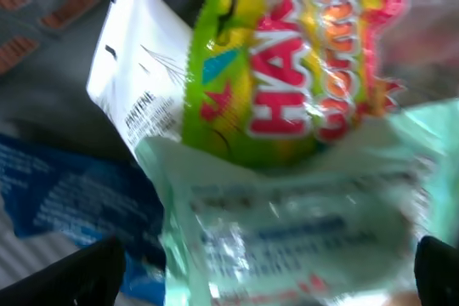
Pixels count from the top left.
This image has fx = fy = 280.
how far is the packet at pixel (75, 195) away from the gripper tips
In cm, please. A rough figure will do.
roughly 10 centimeters
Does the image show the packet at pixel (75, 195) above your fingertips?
yes
